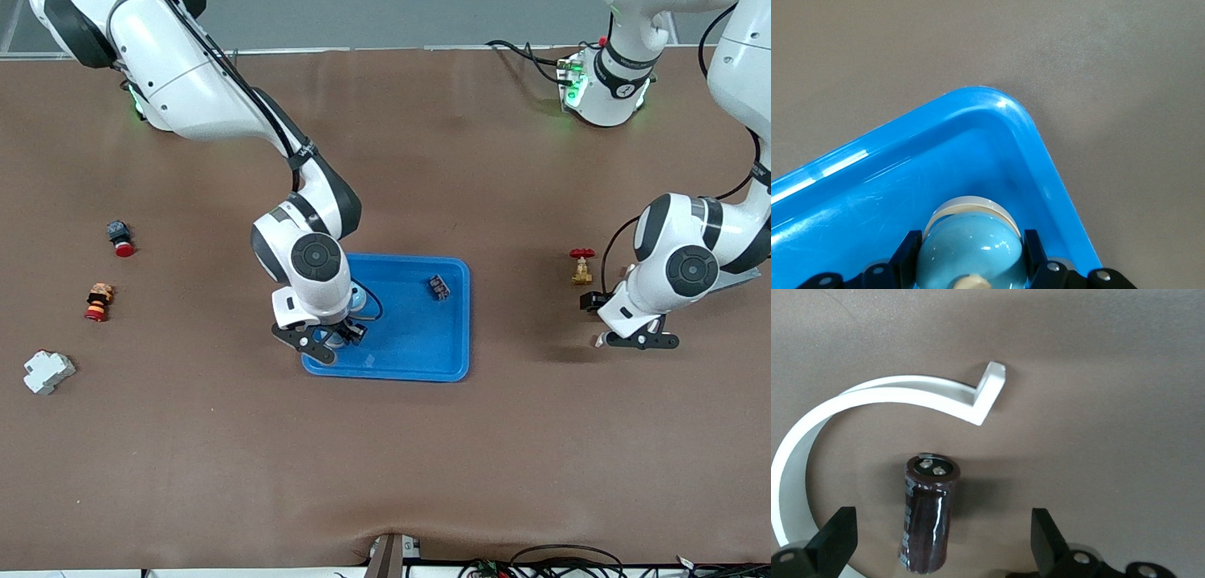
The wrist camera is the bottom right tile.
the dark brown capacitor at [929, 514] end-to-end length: 68 millimetres.
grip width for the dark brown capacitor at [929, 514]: 24 millimetres.
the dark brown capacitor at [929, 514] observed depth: 153 millimetres.
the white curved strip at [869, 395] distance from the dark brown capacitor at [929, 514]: 68 millimetres.
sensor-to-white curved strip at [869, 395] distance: 138 millimetres.
